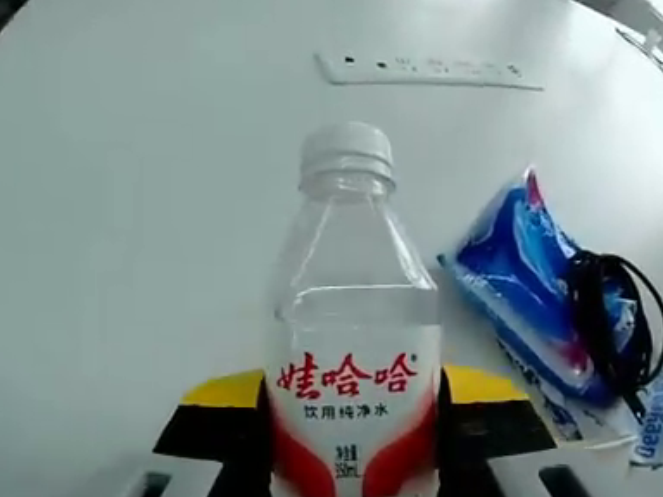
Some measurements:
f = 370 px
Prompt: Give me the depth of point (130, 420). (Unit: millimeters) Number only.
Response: 148

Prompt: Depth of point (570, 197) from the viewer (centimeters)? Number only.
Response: 27.8

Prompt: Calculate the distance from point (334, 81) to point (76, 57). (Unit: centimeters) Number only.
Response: 28.2

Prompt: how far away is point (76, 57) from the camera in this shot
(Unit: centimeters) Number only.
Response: 27.7

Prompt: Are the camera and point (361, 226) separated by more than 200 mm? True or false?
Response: False

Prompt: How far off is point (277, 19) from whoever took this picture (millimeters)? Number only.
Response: 351

